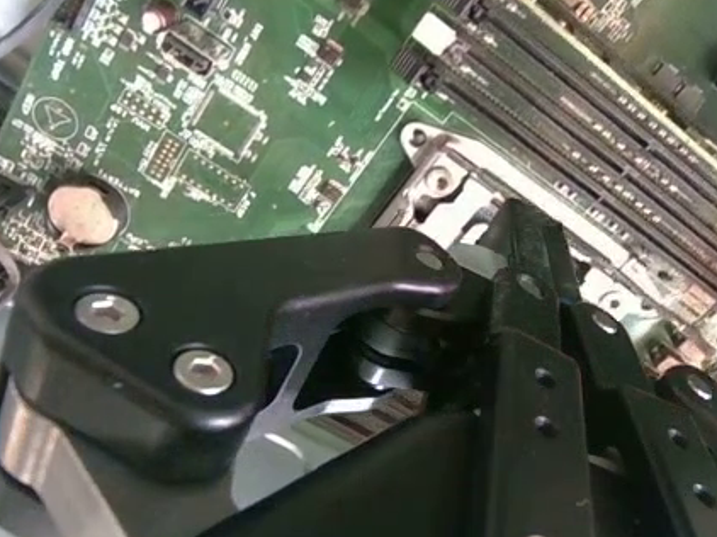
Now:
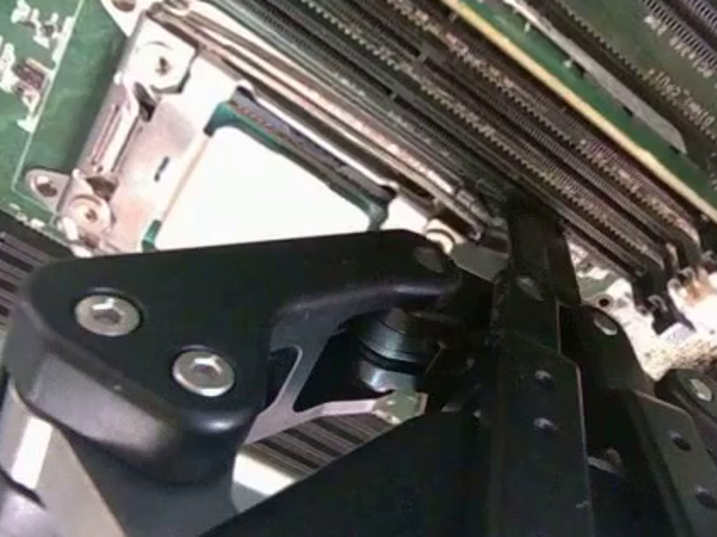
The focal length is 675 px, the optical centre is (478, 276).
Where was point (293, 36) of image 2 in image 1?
[533, 161]
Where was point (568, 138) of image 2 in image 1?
[709, 222]
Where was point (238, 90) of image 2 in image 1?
[492, 200]
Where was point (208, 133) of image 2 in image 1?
[464, 230]
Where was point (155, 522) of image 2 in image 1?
on the gripper
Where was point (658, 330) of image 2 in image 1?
out of view
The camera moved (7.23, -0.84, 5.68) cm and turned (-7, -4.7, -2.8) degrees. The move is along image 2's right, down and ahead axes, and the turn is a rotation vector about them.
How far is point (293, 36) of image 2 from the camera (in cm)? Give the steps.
Match in image 1: (533, 161)
Lens distortion: small
Corrected for the turn = (533, 161) rotated by (7, 4.7, 2.8) degrees = (600, 77)
Disparity in x = 600 - 293 = 307 px
Pixels from centre = 600 - 478 = 122 px
Depth = (focal length * move right - pixels from centre * move ahead) / disparity = (675 * 7.23 - 122 * 5.68) / 307 = (4880.25 - 692.96) / 307 = 4187.29 / 307 = 13.6 cm
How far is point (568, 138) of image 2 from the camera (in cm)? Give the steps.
Match in image 1: (709, 222)
Lens distortion: small
Corrected for the turn = (709, 222) rotated by (7, 4.7, 2.8) degrees = (782, 148)
Disparity in x = 782 - 568 = 214 px
Pixels from centre = 782 - 478 = 304 px
Depth = (focal length * move right - pixels from centre * move ahead) / disparity = (675 * 7.23 - 304 * 5.68) / 214 = (4880.25 - 1726.72) / 214 = 3153.53 / 214 = 14.7 cm
